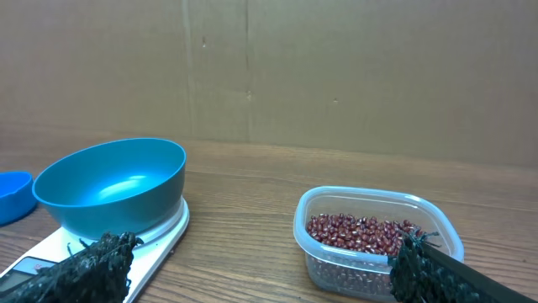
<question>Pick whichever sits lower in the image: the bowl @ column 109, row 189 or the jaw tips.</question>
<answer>the jaw tips</answer>
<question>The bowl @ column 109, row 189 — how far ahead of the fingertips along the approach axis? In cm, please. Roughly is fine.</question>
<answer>26</answer>
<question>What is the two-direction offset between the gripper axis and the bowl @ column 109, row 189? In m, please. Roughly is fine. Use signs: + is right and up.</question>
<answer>-0.23, -0.14</answer>
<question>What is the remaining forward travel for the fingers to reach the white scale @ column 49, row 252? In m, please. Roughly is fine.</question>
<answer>0.16</answer>
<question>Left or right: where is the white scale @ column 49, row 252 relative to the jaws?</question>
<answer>left</answer>
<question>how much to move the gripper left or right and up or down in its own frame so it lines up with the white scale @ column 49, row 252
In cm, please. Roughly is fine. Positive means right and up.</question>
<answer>-25, -17</answer>
